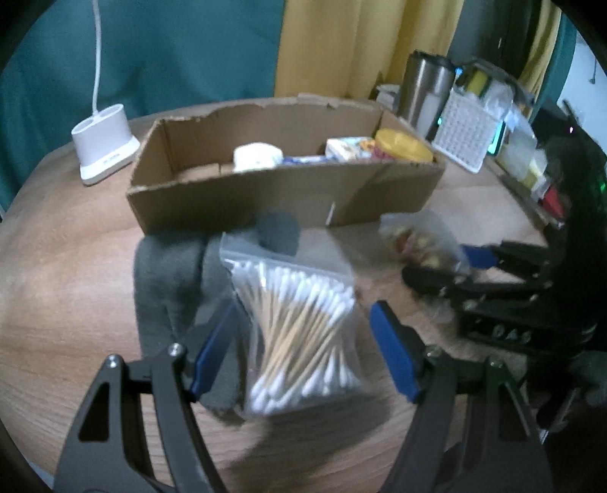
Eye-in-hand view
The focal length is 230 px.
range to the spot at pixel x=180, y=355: 66 millimeters
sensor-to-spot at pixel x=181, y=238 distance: 130 millimeters
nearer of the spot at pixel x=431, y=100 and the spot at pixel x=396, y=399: The spot at pixel x=396, y=399
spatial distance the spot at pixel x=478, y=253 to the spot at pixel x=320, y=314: 143 millimeters
